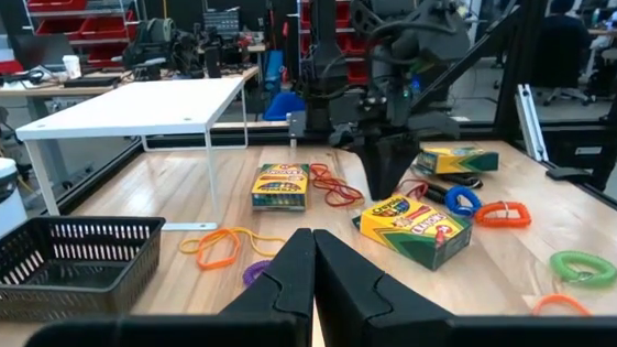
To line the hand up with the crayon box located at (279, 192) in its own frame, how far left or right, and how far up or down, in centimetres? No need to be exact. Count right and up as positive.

-1, -11

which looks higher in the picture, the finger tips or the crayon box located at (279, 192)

the crayon box located at (279, 192)

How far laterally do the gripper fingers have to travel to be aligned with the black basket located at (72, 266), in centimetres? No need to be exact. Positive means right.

-24

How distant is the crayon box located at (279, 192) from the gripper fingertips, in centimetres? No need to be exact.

36

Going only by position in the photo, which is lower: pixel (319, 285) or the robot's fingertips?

pixel (319, 285)

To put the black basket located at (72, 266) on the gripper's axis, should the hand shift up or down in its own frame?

down

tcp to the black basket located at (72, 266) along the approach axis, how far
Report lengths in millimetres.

237

